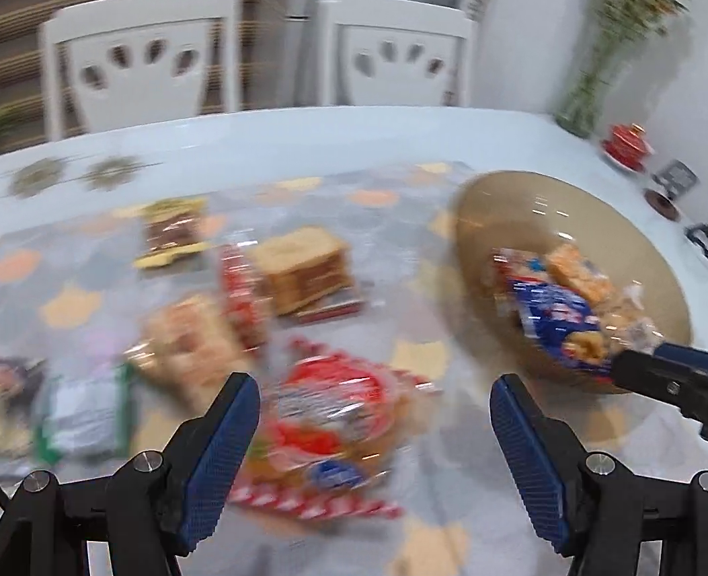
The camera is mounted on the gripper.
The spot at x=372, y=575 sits 8.1 in from the camera.
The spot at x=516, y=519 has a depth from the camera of 9.4 in.
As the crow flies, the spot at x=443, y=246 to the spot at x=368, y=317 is 5.0 in.
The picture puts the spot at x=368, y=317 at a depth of 13.3 in.
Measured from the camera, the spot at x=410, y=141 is 22.8 in away.
